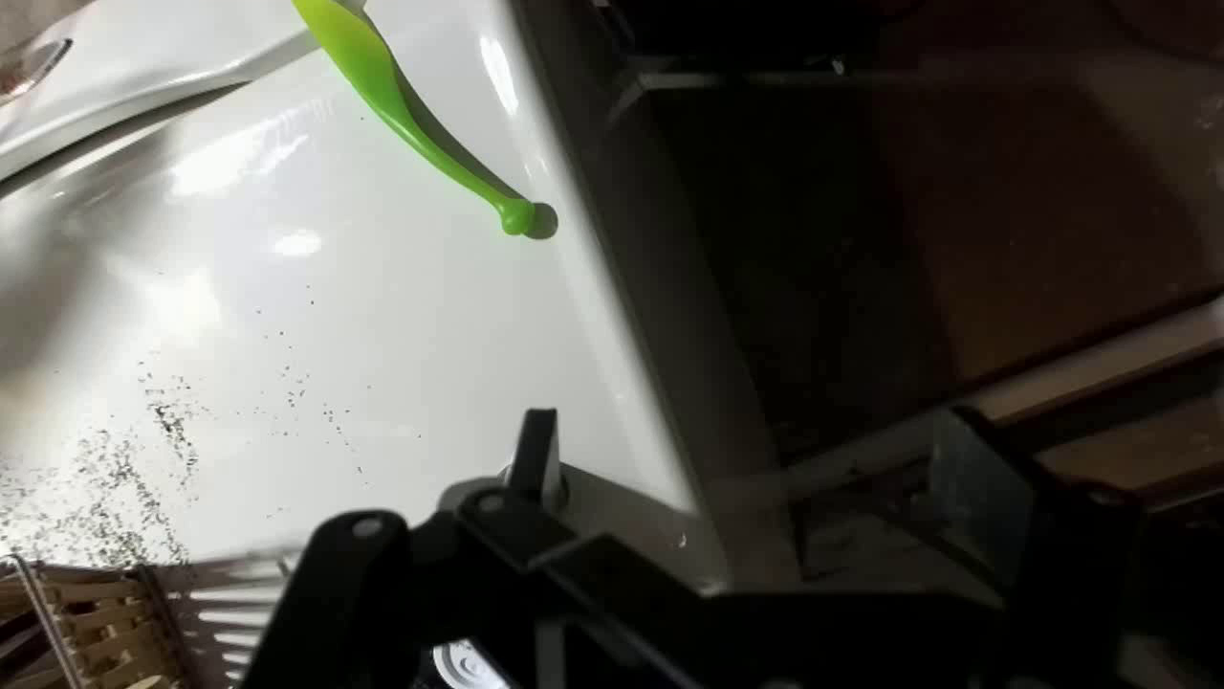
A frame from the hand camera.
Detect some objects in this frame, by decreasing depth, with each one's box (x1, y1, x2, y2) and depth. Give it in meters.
- green plastic utensil: [293, 0, 535, 234], 0.347 m
- brown wicker basket: [0, 555, 188, 689], 0.342 m

